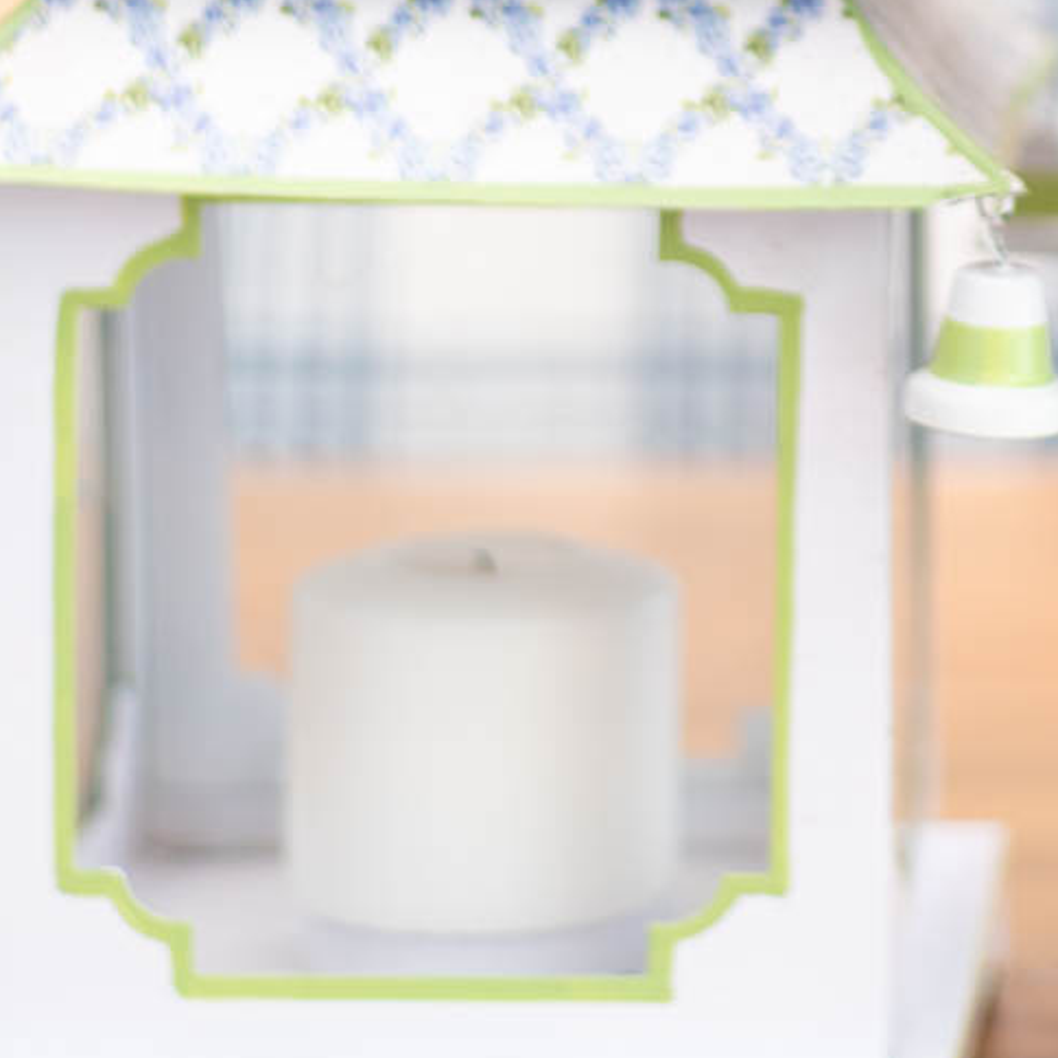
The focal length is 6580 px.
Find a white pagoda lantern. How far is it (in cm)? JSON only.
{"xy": [479, 698], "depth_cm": 136.4}
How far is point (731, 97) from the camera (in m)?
1.338
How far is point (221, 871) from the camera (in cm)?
139.8
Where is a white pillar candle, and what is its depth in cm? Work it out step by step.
Pixel: (484, 737)
Edge pixels: (304, 910), (656, 565)
Size in pixels = sqrt((656 - 304)^2 + (910 - 565)^2) = 493 px
Actual size: about 10.3 cm
Depth = focal length * actual size / size in pixels = 6580 * 10.3 / 493 = 137.5 cm
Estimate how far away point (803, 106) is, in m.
1.337
